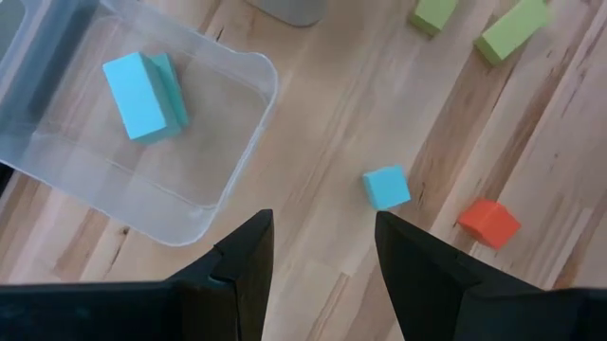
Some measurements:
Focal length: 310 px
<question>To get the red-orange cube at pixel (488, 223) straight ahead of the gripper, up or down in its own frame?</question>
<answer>down</answer>
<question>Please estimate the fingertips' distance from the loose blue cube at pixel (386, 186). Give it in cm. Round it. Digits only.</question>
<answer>15</answer>
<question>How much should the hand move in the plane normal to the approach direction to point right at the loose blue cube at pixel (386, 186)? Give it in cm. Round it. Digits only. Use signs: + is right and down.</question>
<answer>(6, 4)</answer>
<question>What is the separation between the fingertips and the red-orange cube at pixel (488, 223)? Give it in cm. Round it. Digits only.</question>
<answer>20</answer>
